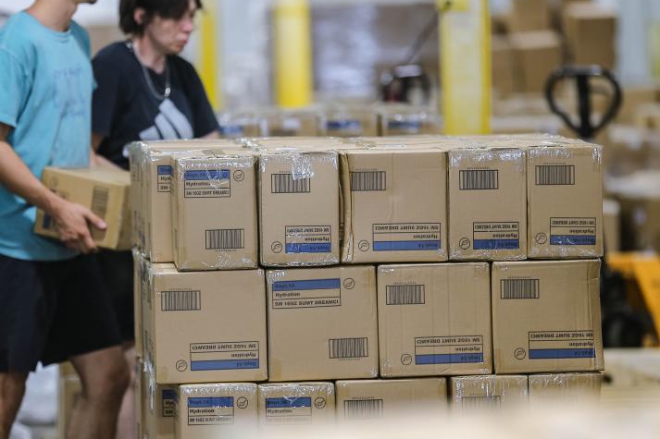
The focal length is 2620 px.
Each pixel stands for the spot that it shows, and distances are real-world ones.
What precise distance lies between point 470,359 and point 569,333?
27cm

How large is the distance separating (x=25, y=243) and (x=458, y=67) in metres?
5.45

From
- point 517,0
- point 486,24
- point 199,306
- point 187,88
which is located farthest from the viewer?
point 517,0

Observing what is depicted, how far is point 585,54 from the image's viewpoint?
84.0ft

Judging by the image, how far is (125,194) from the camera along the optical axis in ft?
23.1

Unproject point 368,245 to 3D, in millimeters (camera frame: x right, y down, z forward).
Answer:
(92, 61, 6195)

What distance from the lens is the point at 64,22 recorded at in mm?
7383

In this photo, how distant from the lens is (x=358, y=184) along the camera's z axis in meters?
6.22

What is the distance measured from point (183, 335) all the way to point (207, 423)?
213 mm

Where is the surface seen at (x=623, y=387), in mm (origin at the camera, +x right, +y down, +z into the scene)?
(981, 563, 8754)

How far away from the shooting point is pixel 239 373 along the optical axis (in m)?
6.09

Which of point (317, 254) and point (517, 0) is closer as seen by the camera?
point (317, 254)

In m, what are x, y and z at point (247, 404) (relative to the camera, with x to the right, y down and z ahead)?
(-0.19, 0.43, 6.08)

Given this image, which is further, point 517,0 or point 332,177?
point 517,0

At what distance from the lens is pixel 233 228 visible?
6091 mm

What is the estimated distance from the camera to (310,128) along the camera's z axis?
10.3m

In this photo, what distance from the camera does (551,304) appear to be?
6349mm

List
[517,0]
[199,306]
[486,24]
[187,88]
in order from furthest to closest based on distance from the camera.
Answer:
[517,0], [486,24], [187,88], [199,306]

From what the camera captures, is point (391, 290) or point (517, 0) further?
point (517, 0)

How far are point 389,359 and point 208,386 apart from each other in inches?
18.0

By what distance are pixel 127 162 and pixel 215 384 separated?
2127 millimetres

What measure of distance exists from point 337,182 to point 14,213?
1.31 metres

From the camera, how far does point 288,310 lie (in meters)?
6.12
